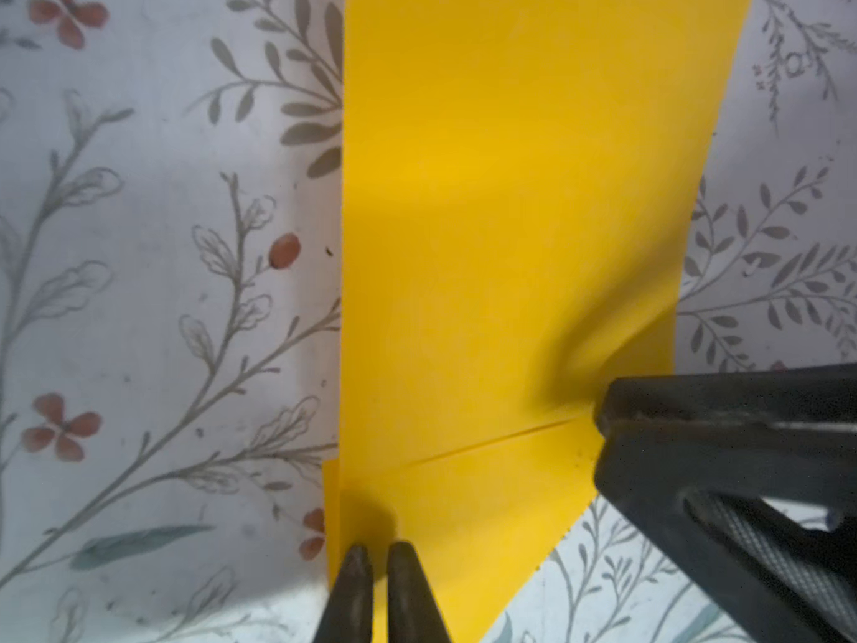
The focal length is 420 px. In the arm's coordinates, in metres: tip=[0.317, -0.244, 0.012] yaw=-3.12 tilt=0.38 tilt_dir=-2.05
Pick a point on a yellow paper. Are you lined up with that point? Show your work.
Yellow paper: pixel (538, 77)
Where the gripper would land: (372, 538)
Error right in the picture ≈ 0.037 m
Error up in the picture ≈ 0.102 m
Picture right, in the arm's axes = (cos(yaw), sin(yaw)) = (cos(-3.12), sin(-3.12)) = (-1.000, -0.022)
Picture up, in the arm's axes = (-sin(yaw), cos(yaw)) = (0.022, -1.000)
Move = error right × picture right + error up × picture up = 0.037 × (-1.000, -0.022) + 0.102 × (0.022, -1.000) = (-0.035, -0.103) m
Target = tip + move = (0.317, -0.244) + (-0.035, -0.103) = (0.282, -0.347) m
Distance to move = √((-0.035)² + (-0.103)²) = 0.109 m
Lined up (within 0.02 m)? 0.109 ≥ 0.02, so no
